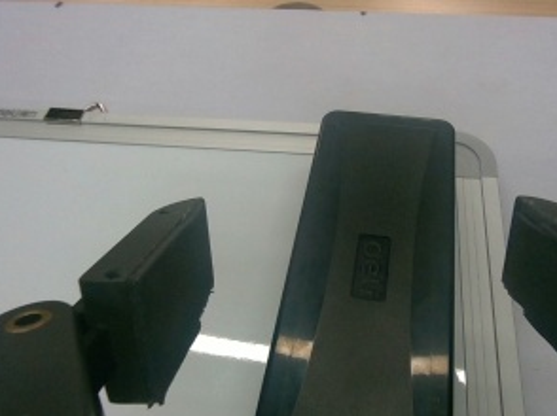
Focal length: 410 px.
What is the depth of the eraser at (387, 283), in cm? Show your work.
Real size ≈ 4.9 cm
Endpoints: (287, 282), (454, 284)
Size in pixels = √((454 - 287)² + (284 - 282)²) = 167 px
Depth = focal length · real size / size in pixels = 410 · 4.9 / 167 = 12.0 cm
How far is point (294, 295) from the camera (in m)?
0.121
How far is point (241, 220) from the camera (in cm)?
17.2
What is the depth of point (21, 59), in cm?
24.4
